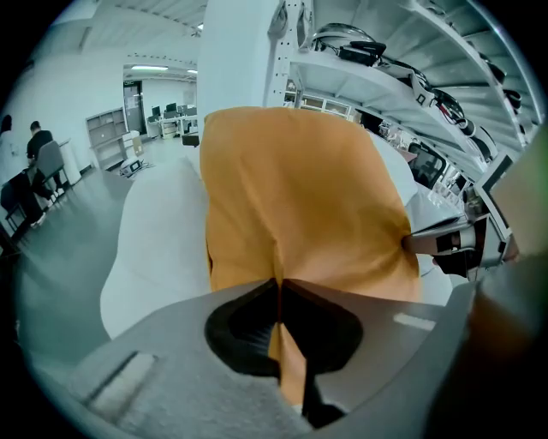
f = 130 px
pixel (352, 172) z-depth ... 15.7 cm.
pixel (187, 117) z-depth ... 296.1 cm.
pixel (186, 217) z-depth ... 16.5 cm.
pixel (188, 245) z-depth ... 14.7 cm.
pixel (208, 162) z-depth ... 15.3 cm.
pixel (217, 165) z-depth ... 14.9 cm.
